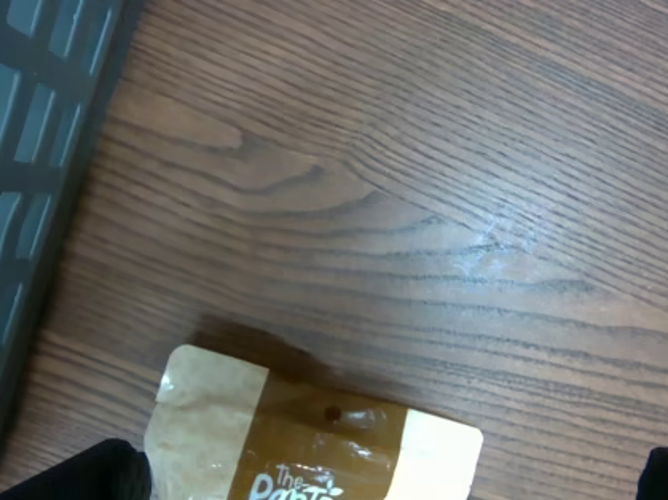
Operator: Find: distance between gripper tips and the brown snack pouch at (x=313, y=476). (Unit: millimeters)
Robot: Approx. 145 mm.
